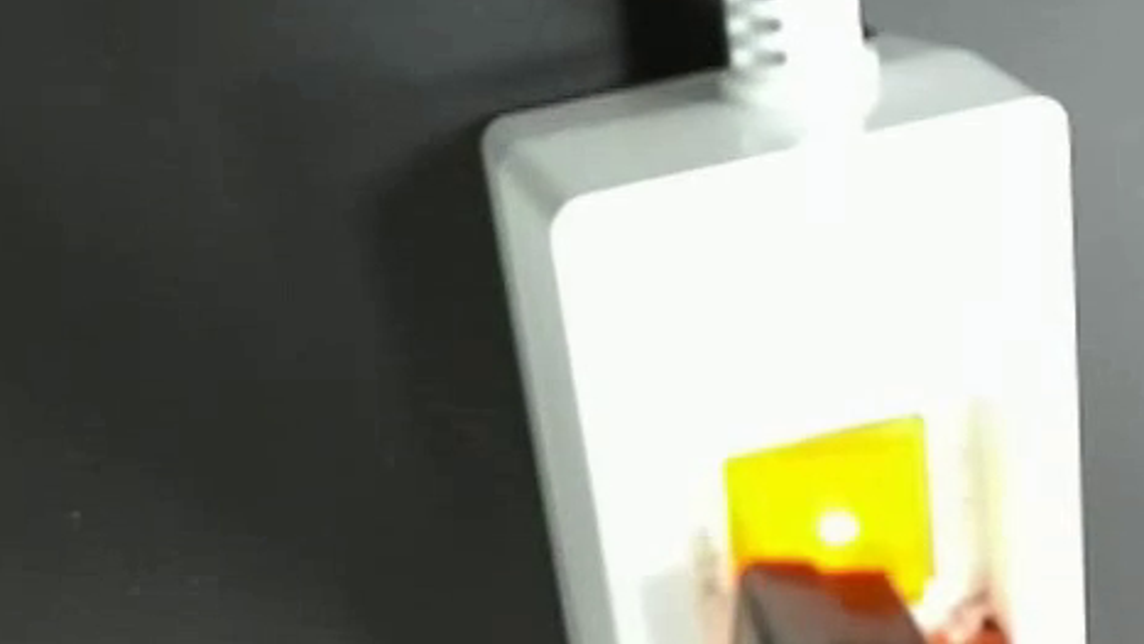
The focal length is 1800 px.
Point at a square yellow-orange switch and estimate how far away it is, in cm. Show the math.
Pixel: (824, 493)
Edges: (730, 524), (928, 509)
Span in pixels = sqrt((928 - 730)^2 + (524 - 509)^2) = 199 px
Real span: about 2.0 cm
Depth = focal length * real span / span in pixels = 1800 * 2.0 / 199 = 18.1 cm
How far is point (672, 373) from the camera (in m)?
0.17
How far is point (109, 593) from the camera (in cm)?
20.5
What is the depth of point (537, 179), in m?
0.17
